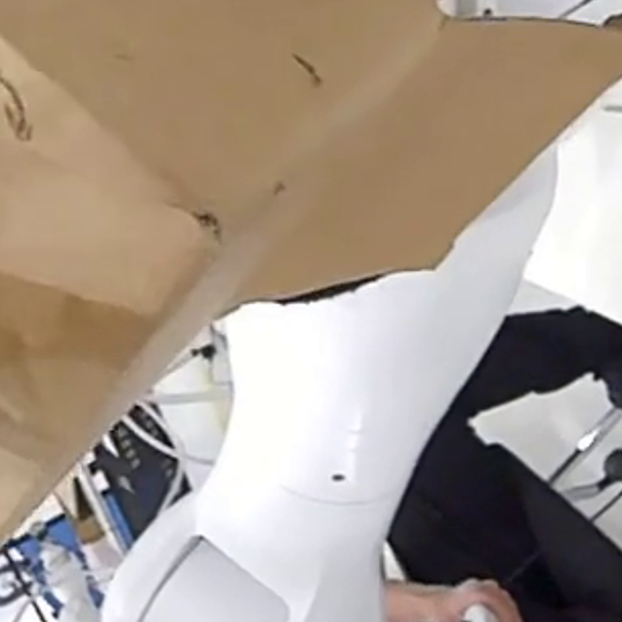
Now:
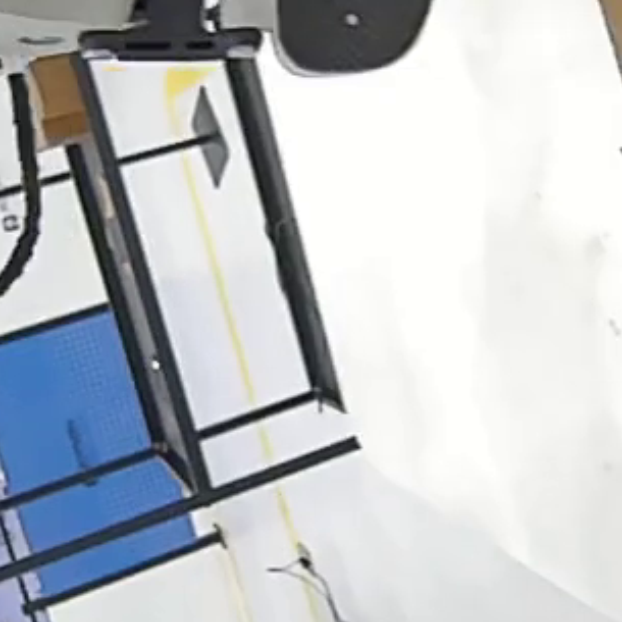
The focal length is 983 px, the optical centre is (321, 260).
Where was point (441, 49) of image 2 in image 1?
out of view
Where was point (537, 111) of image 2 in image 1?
out of view
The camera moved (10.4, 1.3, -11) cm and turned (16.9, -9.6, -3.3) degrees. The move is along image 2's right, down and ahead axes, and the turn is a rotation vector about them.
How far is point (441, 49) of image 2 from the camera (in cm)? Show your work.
In image 1: out of view, so can't triangulate
Estimated depth: about 50.9 cm
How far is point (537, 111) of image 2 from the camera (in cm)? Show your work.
In image 1: out of view, so can't triangulate
Estimated depth: about 43.8 cm
